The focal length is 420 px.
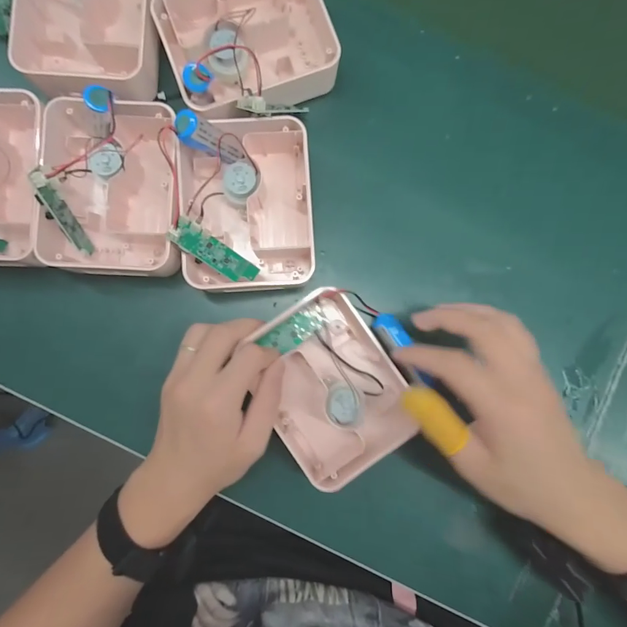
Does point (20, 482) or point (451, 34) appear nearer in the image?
point (451, 34)

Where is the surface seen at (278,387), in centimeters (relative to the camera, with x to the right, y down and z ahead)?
(-2.6, 5.4, 30.2)

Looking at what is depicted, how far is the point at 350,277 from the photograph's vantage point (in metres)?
0.374

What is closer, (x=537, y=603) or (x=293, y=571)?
(x=537, y=603)

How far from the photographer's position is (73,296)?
35.4 centimetres

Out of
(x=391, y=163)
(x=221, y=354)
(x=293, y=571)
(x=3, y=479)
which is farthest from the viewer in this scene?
(x=3, y=479)

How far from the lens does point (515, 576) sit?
0.338m

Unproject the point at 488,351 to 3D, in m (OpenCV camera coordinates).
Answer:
(0.109, 0.024, 0.260)

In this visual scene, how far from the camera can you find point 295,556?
1.425ft

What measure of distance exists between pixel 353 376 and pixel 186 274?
15.0cm

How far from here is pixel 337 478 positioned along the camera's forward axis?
30.6cm

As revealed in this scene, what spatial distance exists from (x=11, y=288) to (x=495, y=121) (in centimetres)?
43.8

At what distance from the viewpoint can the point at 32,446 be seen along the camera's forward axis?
0.997 meters

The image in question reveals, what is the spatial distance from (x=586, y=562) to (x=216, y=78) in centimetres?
44.1

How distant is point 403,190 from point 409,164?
23 millimetres

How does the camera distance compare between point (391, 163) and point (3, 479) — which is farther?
point (3, 479)

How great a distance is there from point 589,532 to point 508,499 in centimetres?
5.6

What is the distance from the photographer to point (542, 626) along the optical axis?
1.120 feet

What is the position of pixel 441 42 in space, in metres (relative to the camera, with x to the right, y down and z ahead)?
(0.114, -0.242, 0.370)

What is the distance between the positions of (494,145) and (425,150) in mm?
60

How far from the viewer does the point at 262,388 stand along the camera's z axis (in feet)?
0.972

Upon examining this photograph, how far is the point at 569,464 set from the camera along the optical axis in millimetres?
259

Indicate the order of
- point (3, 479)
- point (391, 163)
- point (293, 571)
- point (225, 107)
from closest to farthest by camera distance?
1. point (225, 107)
2. point (391, 163)
3. point (293, 571)
4. point (3, 479)
